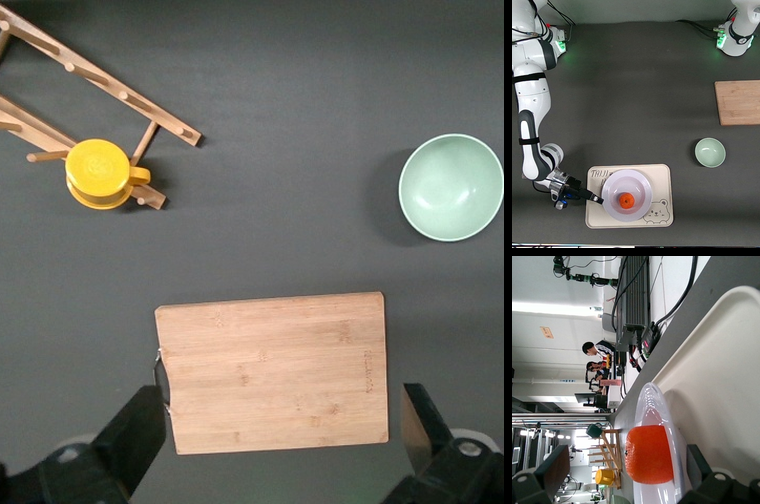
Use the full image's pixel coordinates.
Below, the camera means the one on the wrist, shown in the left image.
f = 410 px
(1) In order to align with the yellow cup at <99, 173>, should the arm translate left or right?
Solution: left
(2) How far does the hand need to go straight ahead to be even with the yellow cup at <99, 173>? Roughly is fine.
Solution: about 307 millimeters
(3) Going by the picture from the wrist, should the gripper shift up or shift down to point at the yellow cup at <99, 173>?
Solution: up
